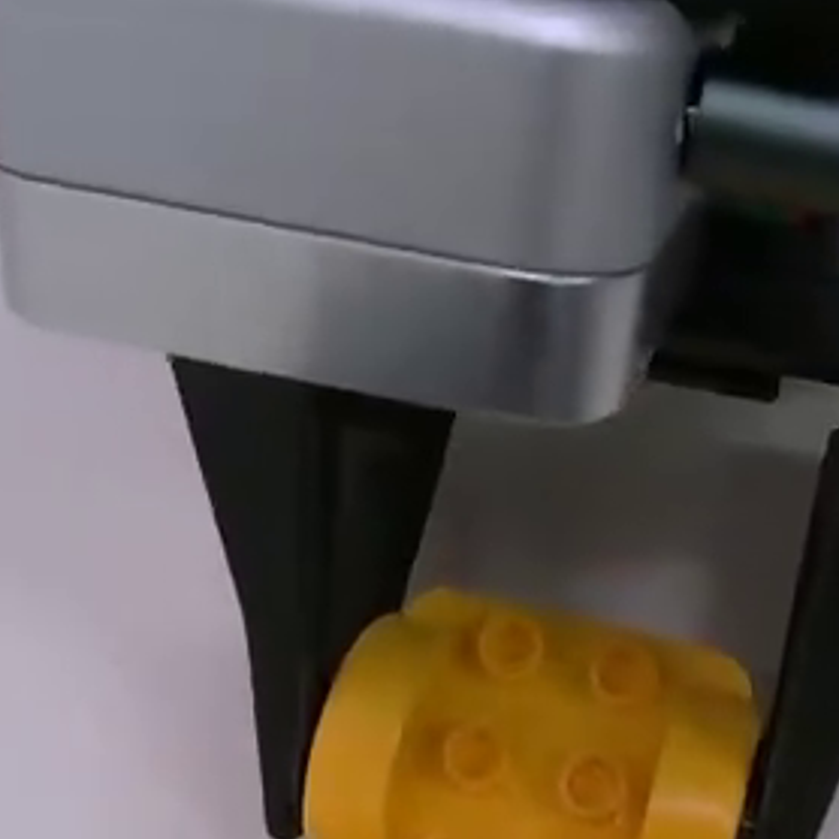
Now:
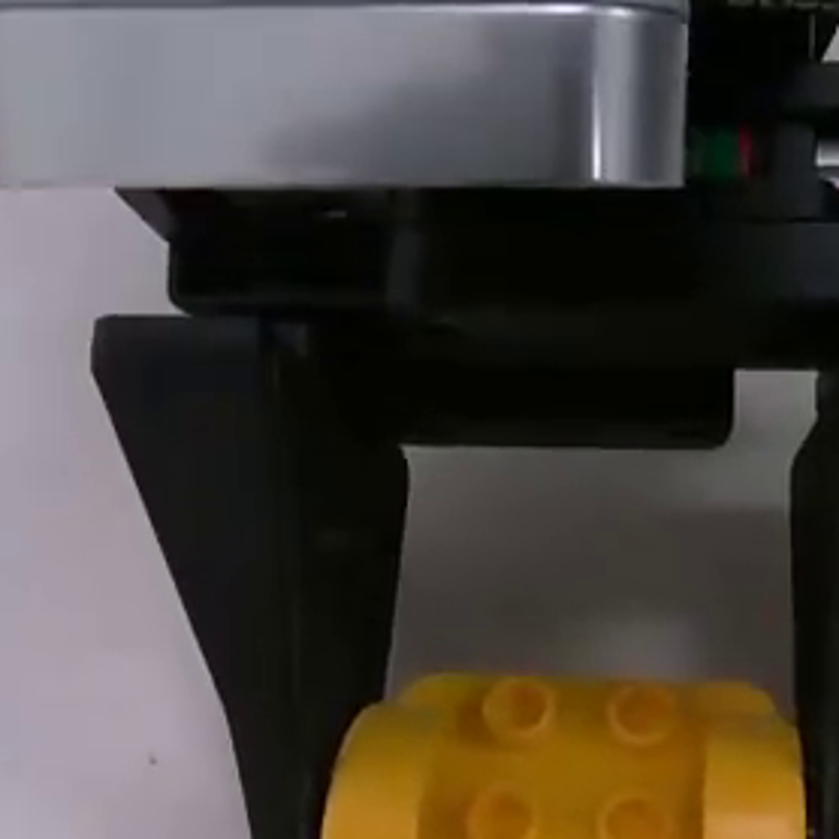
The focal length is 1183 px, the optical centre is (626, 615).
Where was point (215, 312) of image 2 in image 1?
moved
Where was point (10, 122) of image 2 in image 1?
moved
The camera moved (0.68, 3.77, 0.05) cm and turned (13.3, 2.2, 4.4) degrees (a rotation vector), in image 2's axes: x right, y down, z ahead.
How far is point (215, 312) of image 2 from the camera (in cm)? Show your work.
In image 1: it moved, so can't triangulate
Depth by eye: about 12.6 cm
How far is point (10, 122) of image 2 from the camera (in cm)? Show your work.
In image 1: it moved, so can't triangulate
Depth by eye: about 6.9 cm
